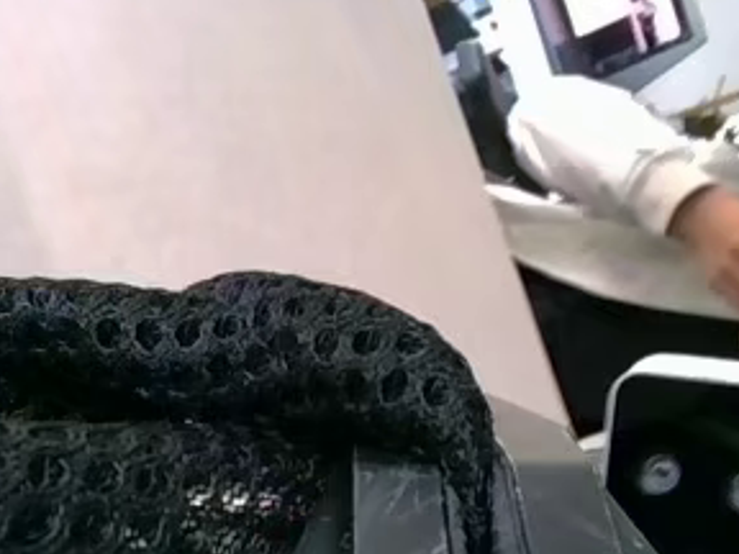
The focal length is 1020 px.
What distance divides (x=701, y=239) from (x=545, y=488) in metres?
0.943

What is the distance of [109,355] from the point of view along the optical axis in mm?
92

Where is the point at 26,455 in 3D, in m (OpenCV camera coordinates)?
(-0.027, 0.014, 0.077)

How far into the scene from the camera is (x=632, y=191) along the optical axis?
101.5 centimetres

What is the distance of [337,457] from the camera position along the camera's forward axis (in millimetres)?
82

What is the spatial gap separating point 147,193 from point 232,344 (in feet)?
0.647

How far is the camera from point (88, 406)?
95 millimetres

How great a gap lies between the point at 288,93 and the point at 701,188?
67.7cm

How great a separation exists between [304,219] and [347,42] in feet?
0.475

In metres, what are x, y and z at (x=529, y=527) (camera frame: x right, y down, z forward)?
(0.011, 0.018, 0.070)

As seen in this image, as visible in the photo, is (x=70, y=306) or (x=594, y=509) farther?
(x=70, y=306)

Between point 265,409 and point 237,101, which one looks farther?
point 237,101

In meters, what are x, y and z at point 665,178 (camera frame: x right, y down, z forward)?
(0.285, -0.094, 0.995)

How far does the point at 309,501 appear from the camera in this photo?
84 millimetres

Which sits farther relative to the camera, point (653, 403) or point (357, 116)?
point (357, 116)

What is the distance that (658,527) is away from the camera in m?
0.187

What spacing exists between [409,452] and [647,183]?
3.180 feet

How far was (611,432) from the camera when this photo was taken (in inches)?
7.67

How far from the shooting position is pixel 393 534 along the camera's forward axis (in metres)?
0.069

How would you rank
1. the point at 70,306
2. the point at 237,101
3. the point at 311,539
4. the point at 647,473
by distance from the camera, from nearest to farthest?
the point at 311,539 < the point at 70,306 < the point at 647,473 < the point at 237,101

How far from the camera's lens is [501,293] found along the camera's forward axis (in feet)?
2.026

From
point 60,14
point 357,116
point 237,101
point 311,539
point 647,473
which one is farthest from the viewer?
point 357,116

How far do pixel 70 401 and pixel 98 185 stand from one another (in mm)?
170
